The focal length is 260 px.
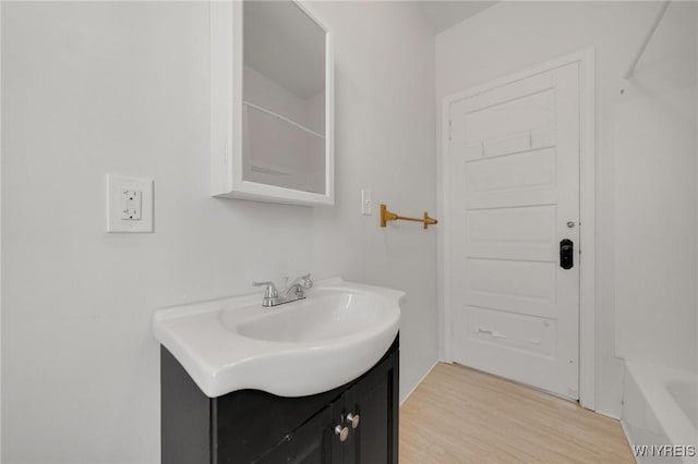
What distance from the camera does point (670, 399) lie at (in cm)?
107

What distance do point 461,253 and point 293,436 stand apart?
171 cm

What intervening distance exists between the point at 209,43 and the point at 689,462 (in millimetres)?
1902

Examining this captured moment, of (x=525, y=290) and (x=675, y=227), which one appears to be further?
(x=525, y=290)

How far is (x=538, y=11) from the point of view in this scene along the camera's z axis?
64.9 inches

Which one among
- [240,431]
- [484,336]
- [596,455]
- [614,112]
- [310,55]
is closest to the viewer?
[240,431]

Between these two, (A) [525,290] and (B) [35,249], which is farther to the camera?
(A) [525,290]

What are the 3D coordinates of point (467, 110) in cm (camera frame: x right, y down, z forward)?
(85, -88, 190)

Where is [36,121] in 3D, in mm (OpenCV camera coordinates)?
(-599, -212, 503)

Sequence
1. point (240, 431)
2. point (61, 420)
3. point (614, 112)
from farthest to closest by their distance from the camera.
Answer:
point (614, 112) > point (61, 420) > point (240, 431)

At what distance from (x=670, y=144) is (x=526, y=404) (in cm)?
153

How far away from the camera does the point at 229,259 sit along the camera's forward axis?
0.79 metres

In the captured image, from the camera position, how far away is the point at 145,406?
0.64m

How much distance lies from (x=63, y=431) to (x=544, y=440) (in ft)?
5.80

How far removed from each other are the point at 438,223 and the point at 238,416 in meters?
1.84

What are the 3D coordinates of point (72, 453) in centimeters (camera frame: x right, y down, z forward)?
(-57, 46, 54)

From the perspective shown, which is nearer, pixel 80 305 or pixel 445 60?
pixel 80 305

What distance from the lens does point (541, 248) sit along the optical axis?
1629mm

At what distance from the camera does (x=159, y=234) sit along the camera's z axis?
654mm

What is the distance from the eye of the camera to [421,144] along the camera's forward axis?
183 centimetres

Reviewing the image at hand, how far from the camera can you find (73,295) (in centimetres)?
54

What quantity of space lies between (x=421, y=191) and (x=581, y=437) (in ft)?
4.97

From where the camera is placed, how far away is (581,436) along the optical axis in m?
1.27
